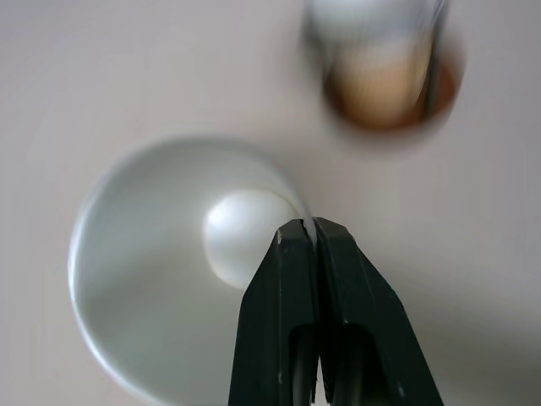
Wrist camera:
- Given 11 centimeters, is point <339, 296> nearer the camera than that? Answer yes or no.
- Yes
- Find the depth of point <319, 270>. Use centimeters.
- Close to 7.2 centimeters.
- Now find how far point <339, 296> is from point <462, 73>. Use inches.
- Estimated: 9.4 inches.
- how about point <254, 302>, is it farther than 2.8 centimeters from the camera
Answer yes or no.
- Yes
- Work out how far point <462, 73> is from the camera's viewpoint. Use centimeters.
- Looks like 23.5 centimeters.
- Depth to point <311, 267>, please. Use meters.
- Somewhere near 0.070 meters.
